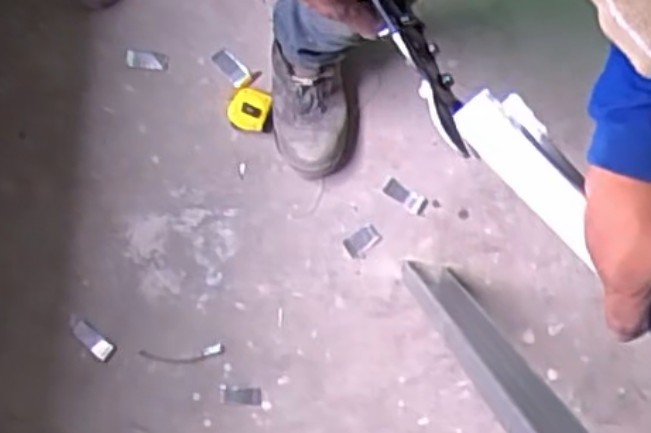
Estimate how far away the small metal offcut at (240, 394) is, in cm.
139.3
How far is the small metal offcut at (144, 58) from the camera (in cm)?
156.8
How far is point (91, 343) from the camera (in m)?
1.430
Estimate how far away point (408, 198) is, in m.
1.447
